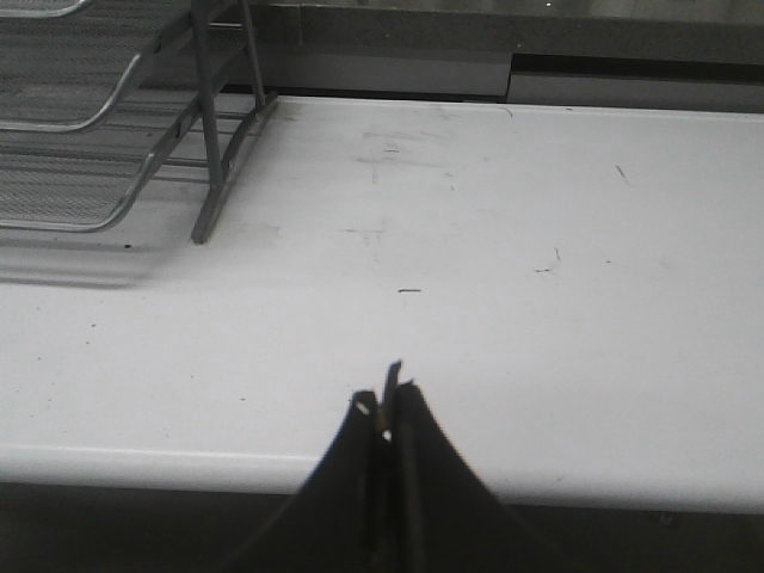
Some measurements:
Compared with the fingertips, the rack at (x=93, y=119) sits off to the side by 161 millimetres to the left.
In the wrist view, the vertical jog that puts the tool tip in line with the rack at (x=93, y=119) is 35 millimetres up.
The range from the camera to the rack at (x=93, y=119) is 325 millimetres.
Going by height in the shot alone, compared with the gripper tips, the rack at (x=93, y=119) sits higher.
